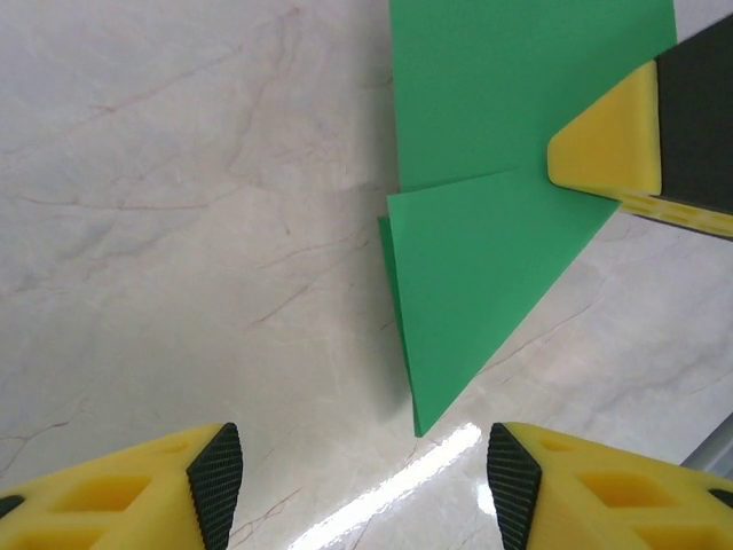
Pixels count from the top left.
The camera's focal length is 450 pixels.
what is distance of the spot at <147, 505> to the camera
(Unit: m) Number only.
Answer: 0.061
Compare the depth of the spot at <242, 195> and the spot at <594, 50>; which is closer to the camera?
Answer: spot at <594, 50>
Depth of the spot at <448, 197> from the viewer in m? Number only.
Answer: 0.161
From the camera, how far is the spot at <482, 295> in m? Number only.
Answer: 0.155
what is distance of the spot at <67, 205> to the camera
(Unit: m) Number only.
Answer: 0.159
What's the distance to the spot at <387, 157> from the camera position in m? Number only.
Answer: 0.207
